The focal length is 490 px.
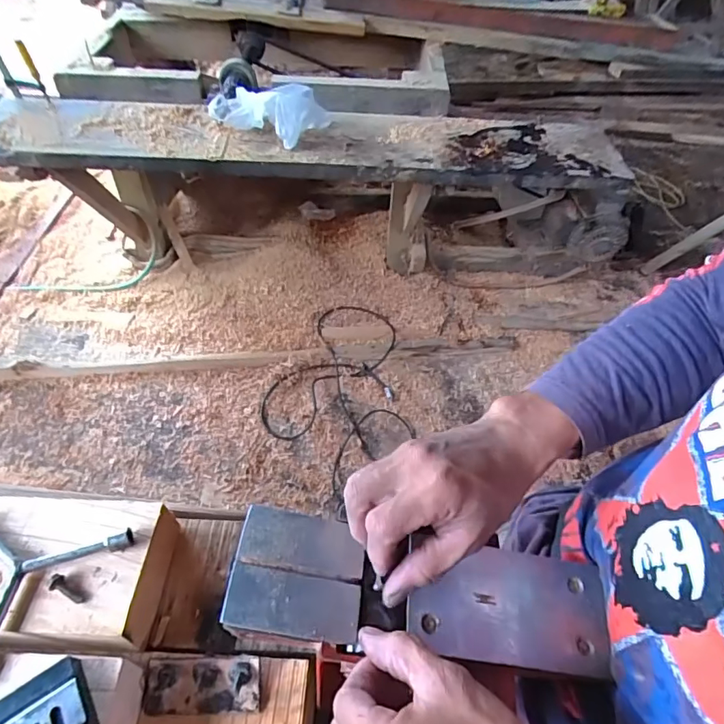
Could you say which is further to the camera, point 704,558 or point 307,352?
point 307,352

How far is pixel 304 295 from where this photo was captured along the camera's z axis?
5.798 ft

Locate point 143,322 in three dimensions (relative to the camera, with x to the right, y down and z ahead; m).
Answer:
(-0.780, -0.140, 1.736)

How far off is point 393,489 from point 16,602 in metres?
0.272

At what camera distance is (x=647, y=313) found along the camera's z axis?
38.0 cm

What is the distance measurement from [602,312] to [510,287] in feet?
1.171

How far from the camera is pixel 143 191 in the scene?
64.44 inches

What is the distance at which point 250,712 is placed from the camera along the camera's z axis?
0.334m

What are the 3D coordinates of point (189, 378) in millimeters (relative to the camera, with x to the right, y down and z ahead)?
(-567, 55, 1602)

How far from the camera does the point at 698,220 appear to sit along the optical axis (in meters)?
2.256

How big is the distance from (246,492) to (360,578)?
3.659ft

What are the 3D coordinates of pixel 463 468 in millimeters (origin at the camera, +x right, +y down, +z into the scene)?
(63, 67, 304)

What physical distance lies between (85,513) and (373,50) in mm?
1602

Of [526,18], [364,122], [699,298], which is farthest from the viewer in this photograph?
[526,18]

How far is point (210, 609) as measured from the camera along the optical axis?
0.380m

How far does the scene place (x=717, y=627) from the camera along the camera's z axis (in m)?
0.243

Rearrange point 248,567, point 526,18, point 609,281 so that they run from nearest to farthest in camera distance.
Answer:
point 248,567 → point 526,18 → point 609,281

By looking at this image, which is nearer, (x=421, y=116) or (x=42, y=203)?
(x=421, y=116)

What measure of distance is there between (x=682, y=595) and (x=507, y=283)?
68.85 inches

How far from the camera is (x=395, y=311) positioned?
70.55 inches

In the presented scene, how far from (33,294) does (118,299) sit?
334 mm

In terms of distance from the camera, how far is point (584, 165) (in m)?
1.197
